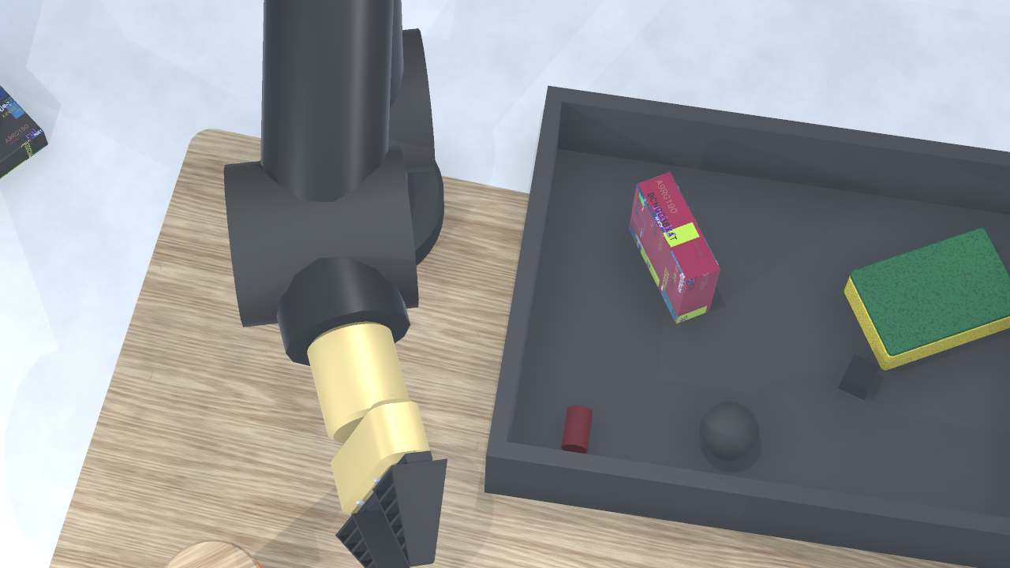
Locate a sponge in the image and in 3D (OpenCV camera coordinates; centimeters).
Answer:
[931,298], at (31.5, 1.1, 152.1)

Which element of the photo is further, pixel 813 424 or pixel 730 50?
pixel 730 50

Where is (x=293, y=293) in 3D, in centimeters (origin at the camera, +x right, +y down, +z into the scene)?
(-12.5, 0.6, 121.7)

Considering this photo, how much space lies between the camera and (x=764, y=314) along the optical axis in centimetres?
154.9

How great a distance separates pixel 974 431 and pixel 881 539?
0.124 meters

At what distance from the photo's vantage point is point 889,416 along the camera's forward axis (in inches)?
59.66

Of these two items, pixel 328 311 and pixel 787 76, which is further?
pixel 787 76

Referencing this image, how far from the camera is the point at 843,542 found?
4.807ft

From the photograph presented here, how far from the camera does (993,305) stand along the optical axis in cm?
152.0

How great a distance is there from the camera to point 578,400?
1.515 metres

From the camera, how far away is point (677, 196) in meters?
1.505

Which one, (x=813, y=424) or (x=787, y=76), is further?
(x=787, y=76)

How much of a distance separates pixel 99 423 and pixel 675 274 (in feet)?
1.420

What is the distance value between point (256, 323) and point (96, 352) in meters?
0.315

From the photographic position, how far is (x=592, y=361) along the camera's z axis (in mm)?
1529

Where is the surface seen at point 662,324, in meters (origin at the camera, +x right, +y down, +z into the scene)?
(0.118, 0.030, 1.543)

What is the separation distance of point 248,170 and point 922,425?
56.5 centimetres

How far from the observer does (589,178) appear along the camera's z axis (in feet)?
5.234
